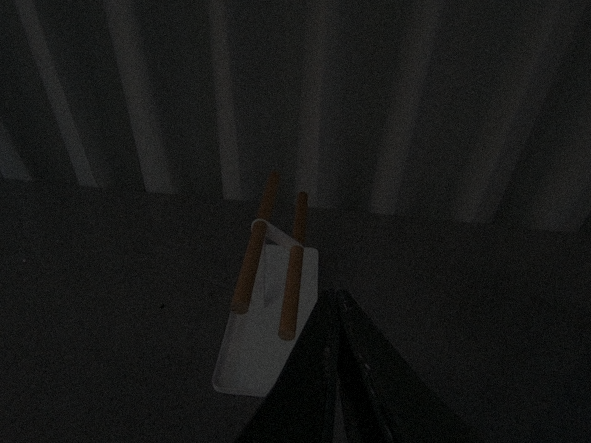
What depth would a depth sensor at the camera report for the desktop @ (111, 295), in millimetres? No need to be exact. Approximately 482 millimeters
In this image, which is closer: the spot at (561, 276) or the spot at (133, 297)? The spot at (133, 297)
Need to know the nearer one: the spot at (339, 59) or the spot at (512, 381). The spot at (512, 381)
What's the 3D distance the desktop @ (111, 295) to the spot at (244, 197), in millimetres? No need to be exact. Approximately 306 millimeters
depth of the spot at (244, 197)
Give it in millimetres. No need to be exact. Approximately 709 millimeters
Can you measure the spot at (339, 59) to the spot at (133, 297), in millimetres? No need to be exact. Approximately 445 millimeters
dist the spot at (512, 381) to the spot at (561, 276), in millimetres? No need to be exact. Approximately 255 millimeters
